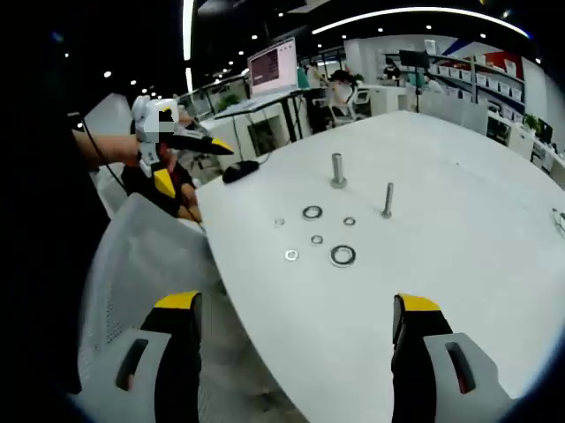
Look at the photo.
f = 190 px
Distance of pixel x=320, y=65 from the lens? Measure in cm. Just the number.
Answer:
286.5
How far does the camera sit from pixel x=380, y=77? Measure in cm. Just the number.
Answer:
281.8
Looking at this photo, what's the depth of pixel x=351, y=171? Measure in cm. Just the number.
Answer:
39.4
